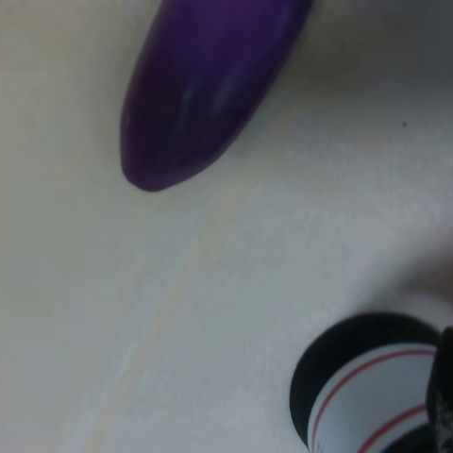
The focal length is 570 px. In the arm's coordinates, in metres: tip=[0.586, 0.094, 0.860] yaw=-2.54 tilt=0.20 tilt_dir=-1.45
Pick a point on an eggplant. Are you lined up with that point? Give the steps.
Eggplant: at (204, 85)
Where the gripper would land: (158, 232)
Gap right in the picture: about 0.017 m
Gap up in the picture: about 0.062 m
Picture right, in the arm's axes = (cos(yaw), sin(yaw)) = (cos(-2.54), sin(-2.54)) = (-0.824, -0.566)
Picture up, in the arm's axes = (-sin(yaw), cos(yaw)) = (0.566, -0.824)
Move = gap right * picture right + gap up * picture up = 0.017 * (-0.824, -0.566) + 0.062 * (0.566, -0.824) = (0.021, -0.061) m
Target = tip + move = (0.586, 0.094) + (0.021, -0.061) = (0.607, 0.033) m
Distance to move = sqrt(0.021^2 + (-0.061)^2) = 0.065 m
Lined up (within 0.02 m)? 0.065 >= 0.02, so no
